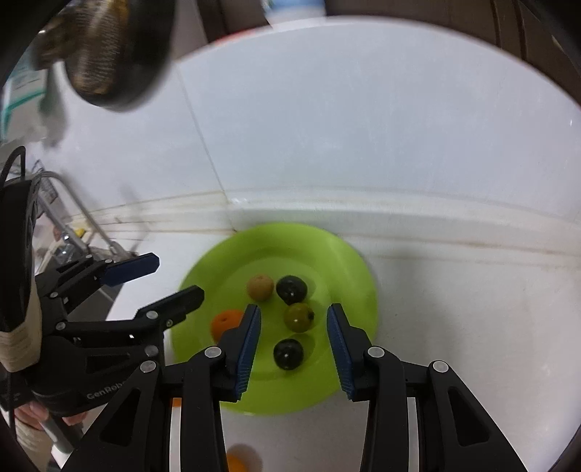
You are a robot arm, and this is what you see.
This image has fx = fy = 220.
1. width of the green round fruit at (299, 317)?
1.0 inches
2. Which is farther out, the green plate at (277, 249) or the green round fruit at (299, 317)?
the green plate
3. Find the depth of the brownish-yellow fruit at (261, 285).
8.8 inches
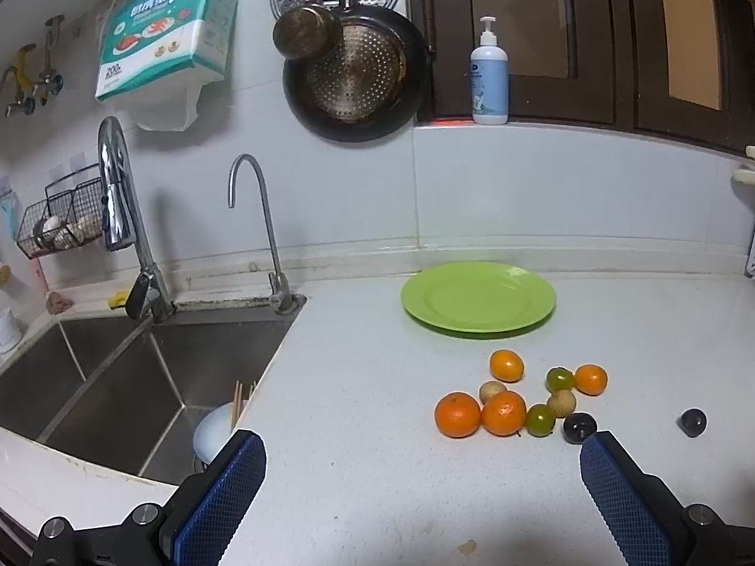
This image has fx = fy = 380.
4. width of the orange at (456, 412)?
1.6 inches
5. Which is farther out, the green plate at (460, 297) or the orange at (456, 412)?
the green plate
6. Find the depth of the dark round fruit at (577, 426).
11.8 inches
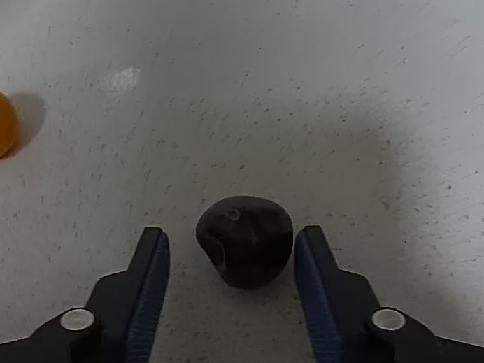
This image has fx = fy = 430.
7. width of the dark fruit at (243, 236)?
1.0 inches
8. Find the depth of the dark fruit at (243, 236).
4.5 inches
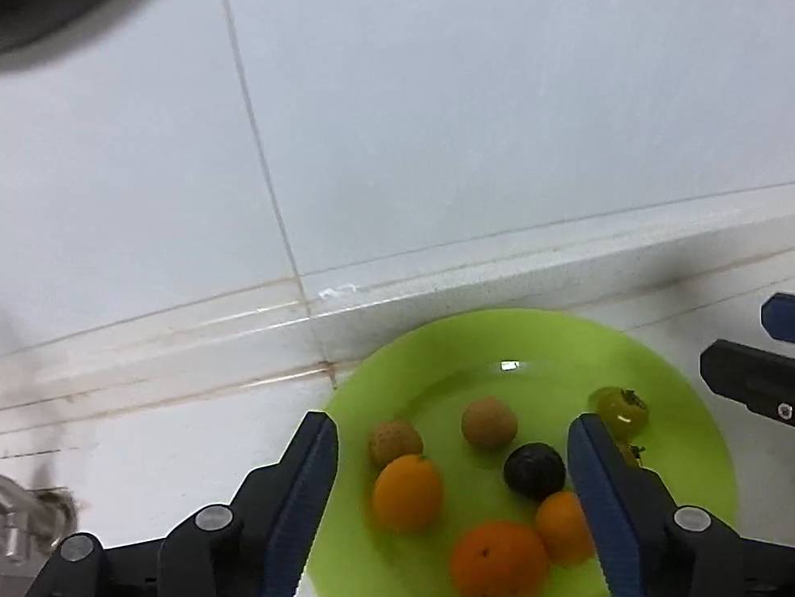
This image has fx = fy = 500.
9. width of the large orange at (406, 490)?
1.2 inches
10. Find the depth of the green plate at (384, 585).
7.6 inches
